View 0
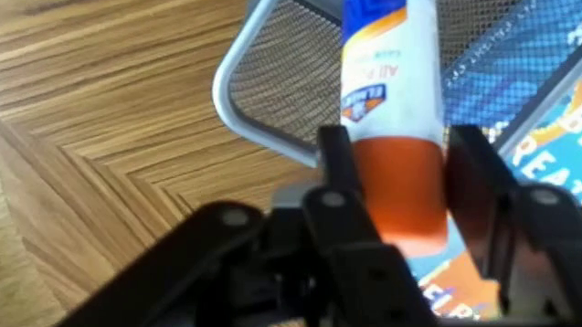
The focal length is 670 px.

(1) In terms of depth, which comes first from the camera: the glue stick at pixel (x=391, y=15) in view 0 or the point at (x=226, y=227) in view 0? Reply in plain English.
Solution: I'd say the point at (x=226, y=227) in view 0.
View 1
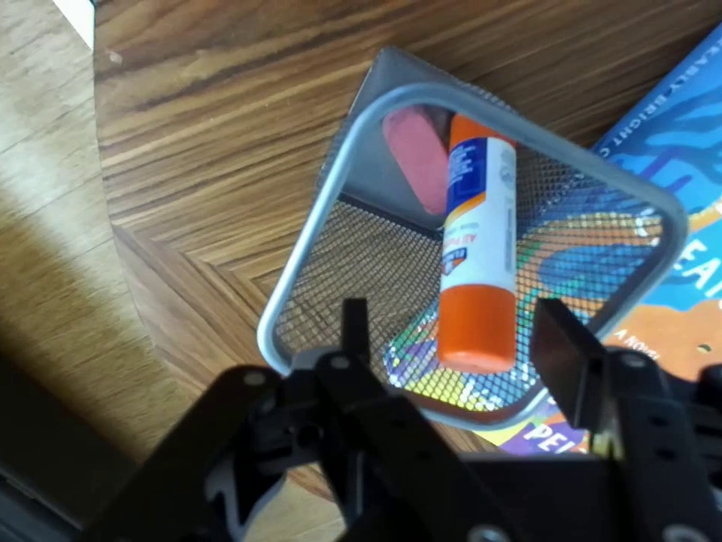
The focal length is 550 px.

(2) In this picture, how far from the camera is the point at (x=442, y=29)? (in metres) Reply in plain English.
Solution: Roughly 0.219 metres.
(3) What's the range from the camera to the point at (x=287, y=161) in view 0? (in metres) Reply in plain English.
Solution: The depth is 0.346 metres.
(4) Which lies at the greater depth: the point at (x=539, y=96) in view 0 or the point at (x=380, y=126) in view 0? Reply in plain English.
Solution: I'd go with the point at (x=539, y=96) in view 0.
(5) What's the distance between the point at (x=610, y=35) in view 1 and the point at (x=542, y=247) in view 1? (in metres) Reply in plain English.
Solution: The distance is about 0.089 metres.
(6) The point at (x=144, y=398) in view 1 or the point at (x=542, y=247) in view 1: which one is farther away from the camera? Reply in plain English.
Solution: Probably the point at (x=144, y=398) in view 1.
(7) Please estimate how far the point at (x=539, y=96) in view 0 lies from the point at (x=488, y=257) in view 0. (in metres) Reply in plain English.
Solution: Somewhere around 0.168 metres.
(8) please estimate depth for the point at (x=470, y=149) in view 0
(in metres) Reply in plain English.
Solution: About 0.156 metres from the camera.
